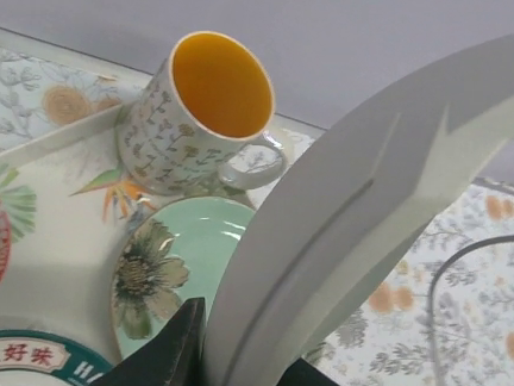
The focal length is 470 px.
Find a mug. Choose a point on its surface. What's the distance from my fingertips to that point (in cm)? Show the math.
Where the fingertips would meet: pixel (221, 313), depth ≈ 14.9 cm
Mug: pixel (207, 104), depth ≈ 38.6 cm
Forward = object depth - fingertip depth = 38.6 - 14.9 = 23.7 cm
Right of the fingertips ≈ -1.4 cm
Down from the fingertips ≈ -14.4 cm
Total distance = √(forward² + right² + down²) = √(23.7² + (-1.4)² + (-14.4)²) = 27.8 cm
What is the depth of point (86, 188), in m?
0.392
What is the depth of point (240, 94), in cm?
36.8
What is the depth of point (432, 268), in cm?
59.7
